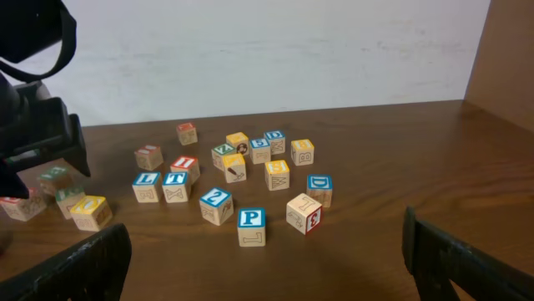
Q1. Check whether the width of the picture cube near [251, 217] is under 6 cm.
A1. yes

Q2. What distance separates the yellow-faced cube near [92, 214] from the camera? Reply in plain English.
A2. From the lens, the yellow-faced cube near [92, 214] is about 31.3 cm away.

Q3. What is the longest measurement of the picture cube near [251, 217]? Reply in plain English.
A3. Tip to tip, the picture cube near [251, 217] measures about 4.1 cm.

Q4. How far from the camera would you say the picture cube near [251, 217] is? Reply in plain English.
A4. The distance from the camera to the picture cube near [251, 217] comes out to 30.0 cm.

